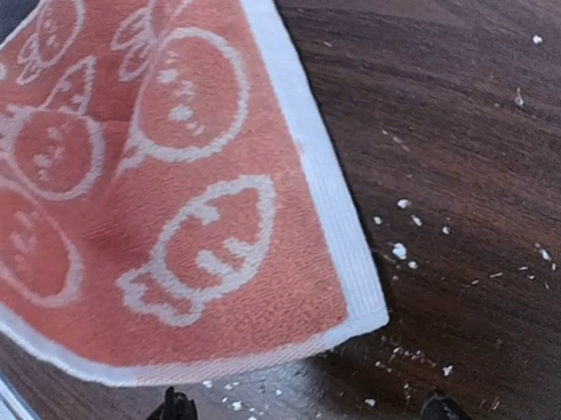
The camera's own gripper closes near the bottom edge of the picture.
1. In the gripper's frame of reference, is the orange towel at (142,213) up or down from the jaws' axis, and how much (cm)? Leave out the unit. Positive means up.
2.8
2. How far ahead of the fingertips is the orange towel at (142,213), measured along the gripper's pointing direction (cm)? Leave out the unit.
6.4
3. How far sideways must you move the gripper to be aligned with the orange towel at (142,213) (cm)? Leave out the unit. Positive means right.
-6.2
